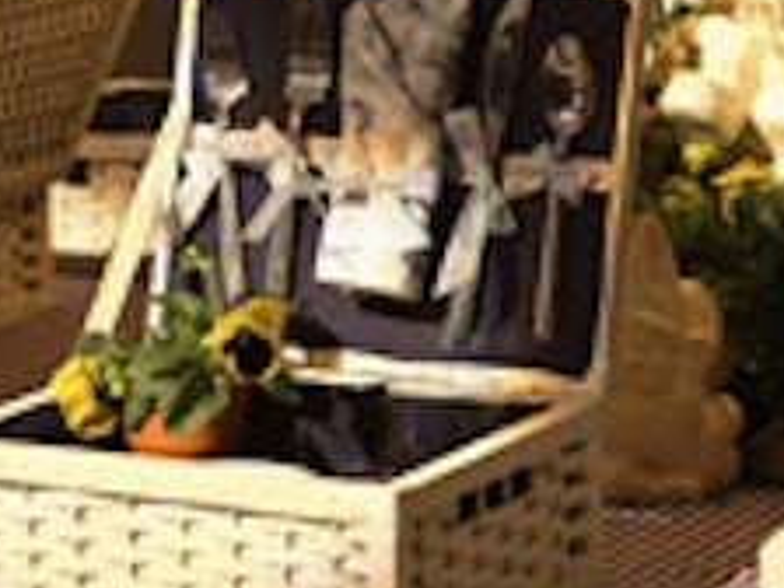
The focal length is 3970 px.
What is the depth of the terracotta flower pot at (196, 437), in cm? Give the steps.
Opposite edges: (129, 448), (248, 414)
Actual size ≈ 7.5 cm
Apparent size = √((248 − 129)² + (448 − 414)²) = 124 px
Depth = focal length × actual size ÷ apparent size = 3970 × 7.5 ÷ 124 = 240.1 cm
